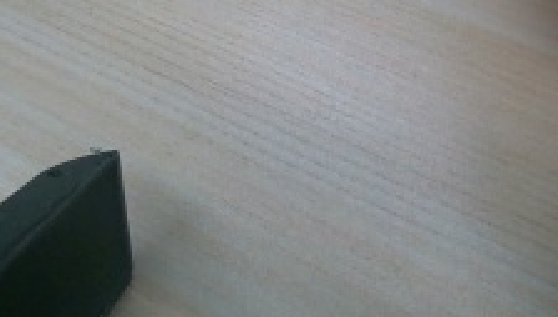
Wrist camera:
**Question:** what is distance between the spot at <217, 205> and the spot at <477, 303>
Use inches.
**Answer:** 2.1

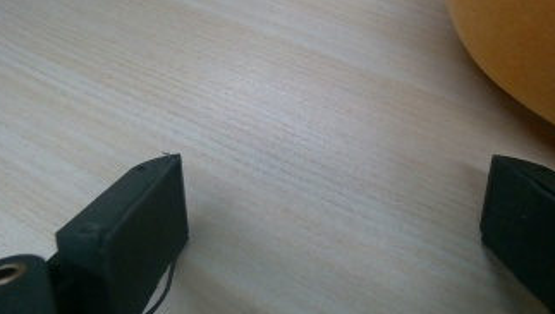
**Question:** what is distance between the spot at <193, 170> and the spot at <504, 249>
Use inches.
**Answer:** 3.4

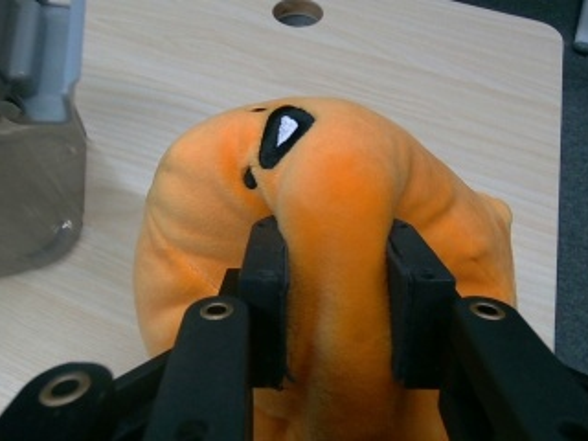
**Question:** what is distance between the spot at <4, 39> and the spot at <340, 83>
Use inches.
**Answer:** 9.5

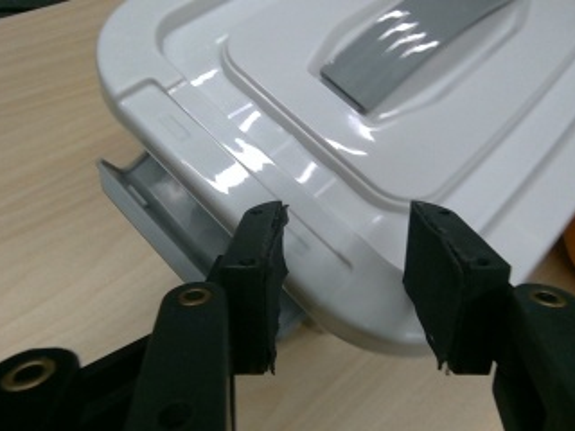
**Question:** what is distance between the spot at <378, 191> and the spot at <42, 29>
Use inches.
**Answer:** 13.0

